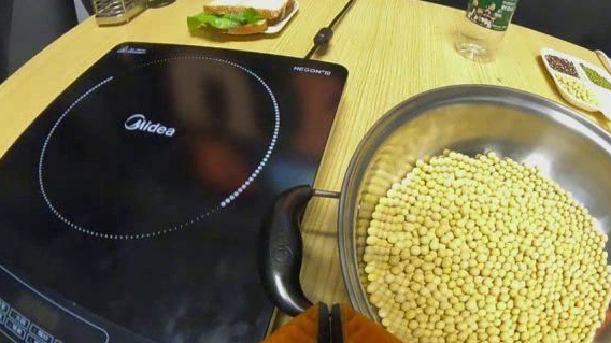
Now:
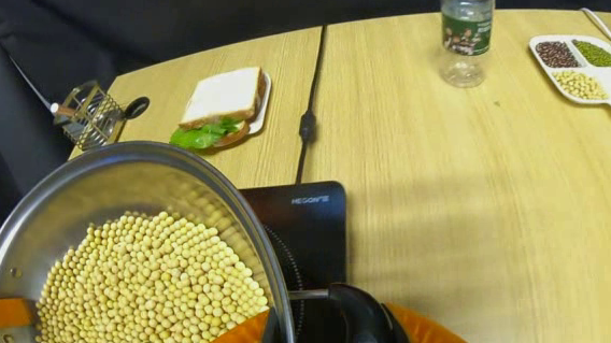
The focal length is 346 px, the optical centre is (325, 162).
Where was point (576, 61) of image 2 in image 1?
[578, 76]
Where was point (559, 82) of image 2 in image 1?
[560, 81]
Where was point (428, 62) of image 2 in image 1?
[445, 37]
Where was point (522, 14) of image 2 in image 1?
[539, 35]
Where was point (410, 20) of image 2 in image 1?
[438, 8]
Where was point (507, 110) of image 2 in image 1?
[506, 85]
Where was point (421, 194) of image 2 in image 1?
hidden
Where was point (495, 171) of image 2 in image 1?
hidden
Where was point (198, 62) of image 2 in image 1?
out of view
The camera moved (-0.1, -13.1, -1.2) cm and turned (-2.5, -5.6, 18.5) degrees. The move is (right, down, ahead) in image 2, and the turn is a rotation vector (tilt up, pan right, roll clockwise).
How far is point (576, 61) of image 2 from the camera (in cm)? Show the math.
Same point in image 1: (578, 76)
Lens distortion: too large to triangulate
Depth by eye ≈ 38.1 cm
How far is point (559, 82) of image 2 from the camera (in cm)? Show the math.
Same point in image 1: (560, 81)
Lens distortion: too large to triangulate
Depth by eye ≈ 36.0 cm
